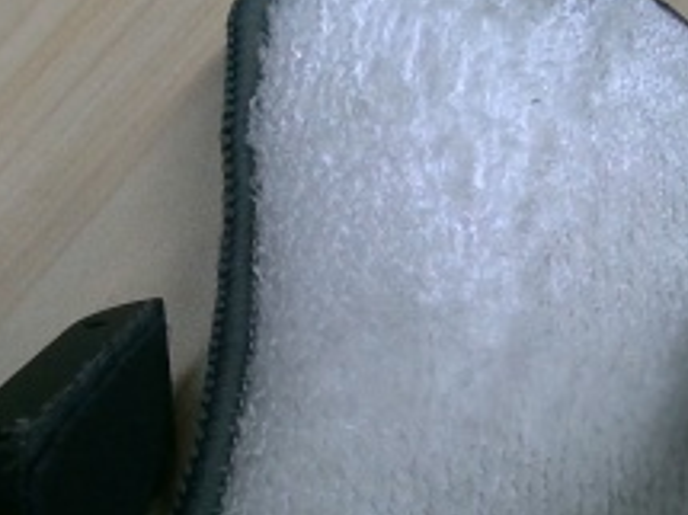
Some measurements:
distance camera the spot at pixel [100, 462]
The depth is 7.2 cm.
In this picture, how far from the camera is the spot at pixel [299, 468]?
About 8.4 cm from the camera.
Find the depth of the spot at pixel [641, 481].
Its depth is about 8.7 cm.
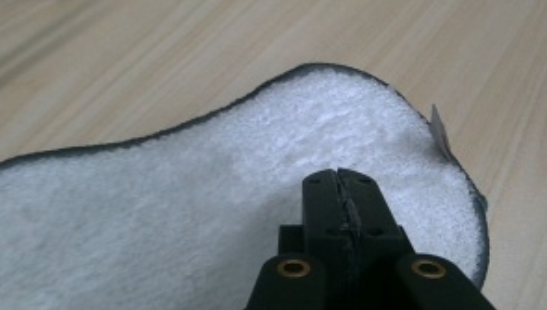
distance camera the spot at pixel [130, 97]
The depth is 15.2 cm.
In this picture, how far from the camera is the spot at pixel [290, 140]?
About 14.0 cm from the camera.
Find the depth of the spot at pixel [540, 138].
Its depth is about 16.2 cm.
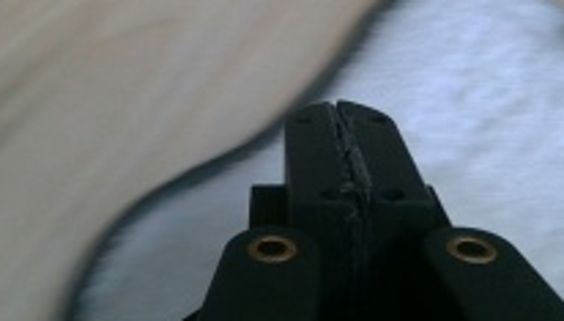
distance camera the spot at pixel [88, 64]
The depth is 15.7 cm.
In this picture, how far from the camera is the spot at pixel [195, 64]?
About 16.2 cm from the camera.
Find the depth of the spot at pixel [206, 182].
Its depth is about 14.8 cm.
